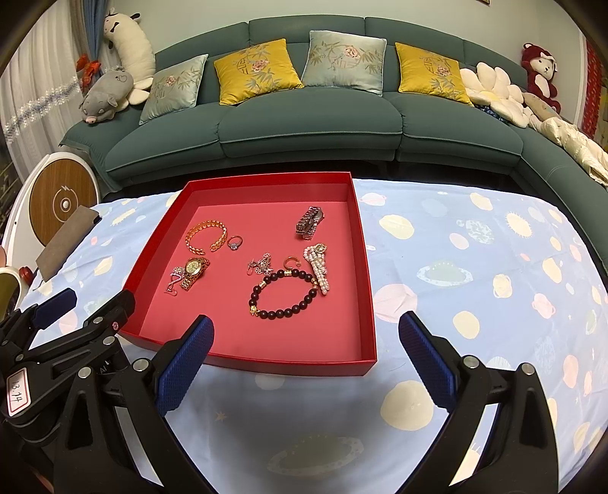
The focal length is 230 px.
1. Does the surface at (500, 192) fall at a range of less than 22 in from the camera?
Yes
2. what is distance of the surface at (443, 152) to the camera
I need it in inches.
30.2 in
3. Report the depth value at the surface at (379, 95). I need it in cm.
93.9 cm
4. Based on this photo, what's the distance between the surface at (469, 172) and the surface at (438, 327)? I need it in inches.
44.3 in
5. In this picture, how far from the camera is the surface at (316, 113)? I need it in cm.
76.1 cm
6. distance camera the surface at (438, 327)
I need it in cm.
19.3 cm
